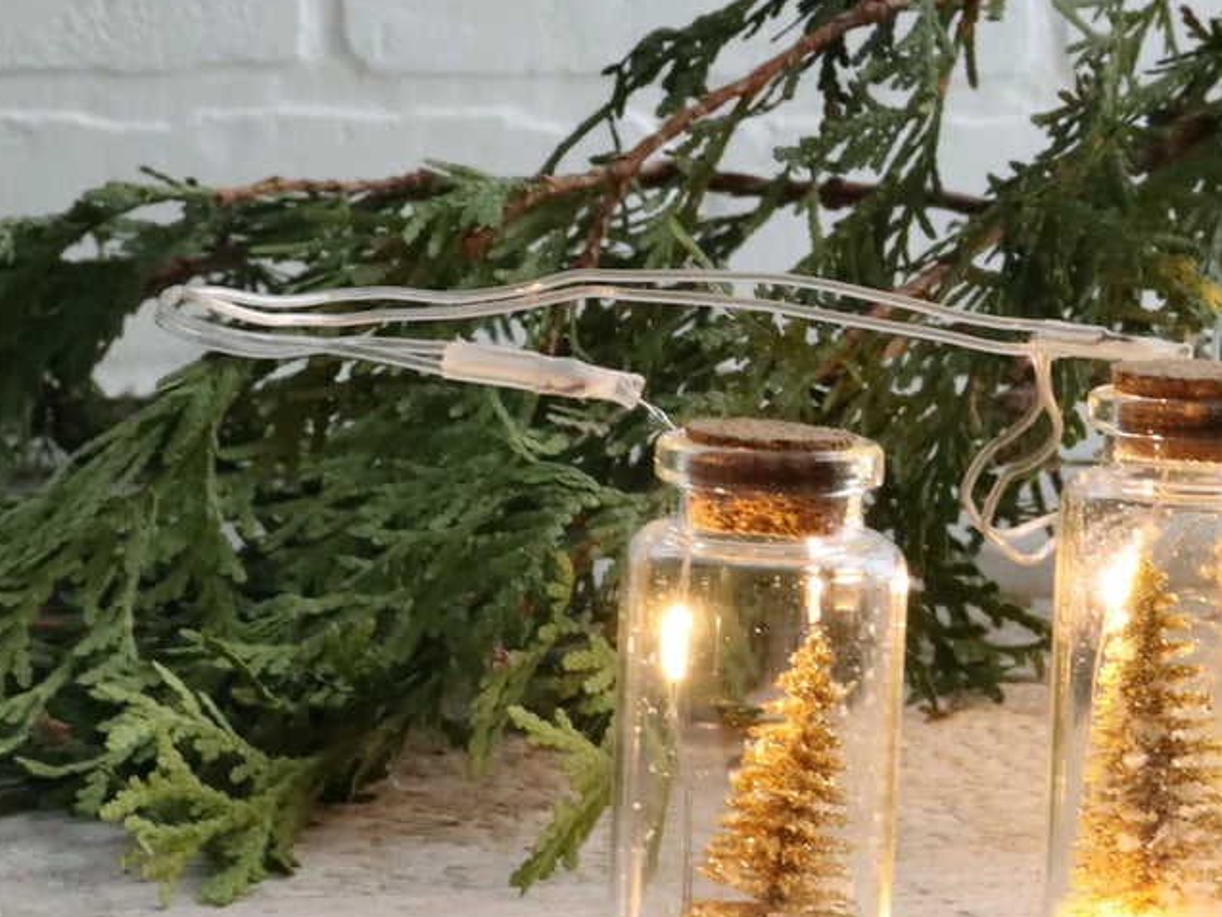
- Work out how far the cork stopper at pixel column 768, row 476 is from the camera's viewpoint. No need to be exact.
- Around 70 cm
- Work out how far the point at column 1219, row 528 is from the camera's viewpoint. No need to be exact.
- Around 76 cm
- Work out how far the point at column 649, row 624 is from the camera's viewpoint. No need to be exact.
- Around 72 cm
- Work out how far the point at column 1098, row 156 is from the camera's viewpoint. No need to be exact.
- Around 95 cm
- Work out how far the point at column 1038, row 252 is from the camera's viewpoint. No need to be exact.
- Around 96 cm
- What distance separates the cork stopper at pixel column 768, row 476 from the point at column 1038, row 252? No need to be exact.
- Around 26 cm
